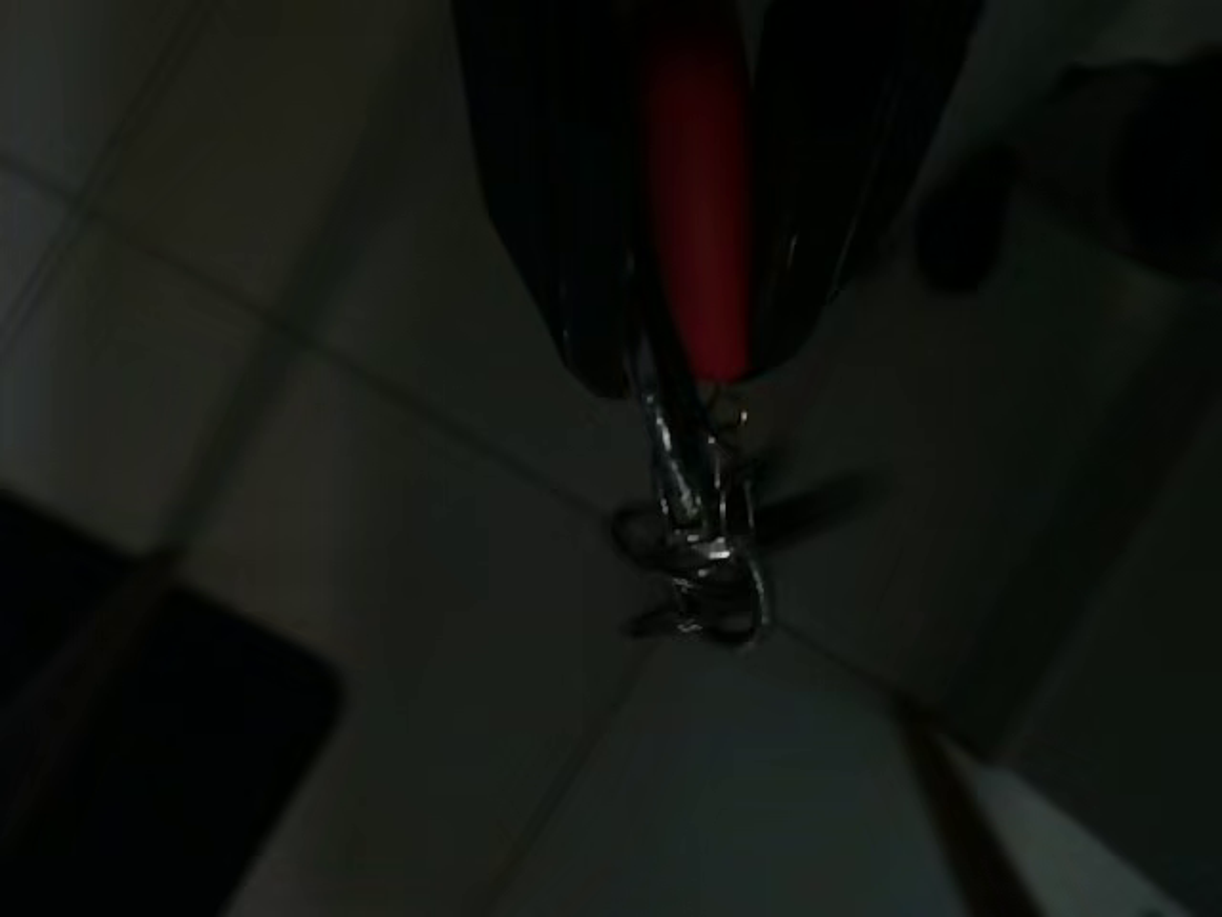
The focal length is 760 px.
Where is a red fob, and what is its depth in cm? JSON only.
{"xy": [697, 191], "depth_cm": 7.2}
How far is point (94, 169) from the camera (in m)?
0.715
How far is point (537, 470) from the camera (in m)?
0.729
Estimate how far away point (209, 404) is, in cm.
71.9
